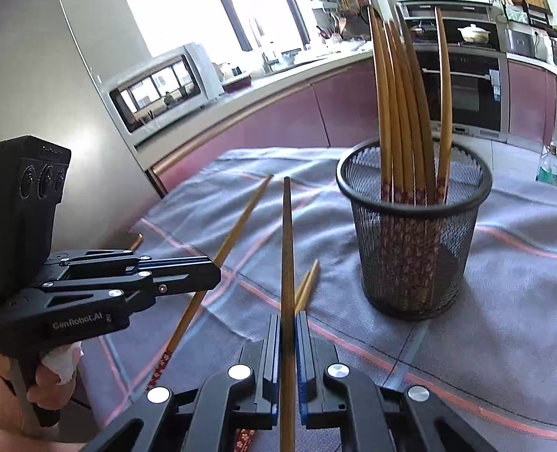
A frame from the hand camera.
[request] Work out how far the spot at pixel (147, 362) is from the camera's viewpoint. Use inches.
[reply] 7.7
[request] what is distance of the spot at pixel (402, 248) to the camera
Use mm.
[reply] 123
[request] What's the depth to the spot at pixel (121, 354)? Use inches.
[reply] 8.3
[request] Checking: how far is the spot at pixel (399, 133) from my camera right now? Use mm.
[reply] 150
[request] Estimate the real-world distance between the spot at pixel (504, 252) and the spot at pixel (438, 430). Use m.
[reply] 0.187
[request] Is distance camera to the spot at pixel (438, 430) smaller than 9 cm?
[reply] yes
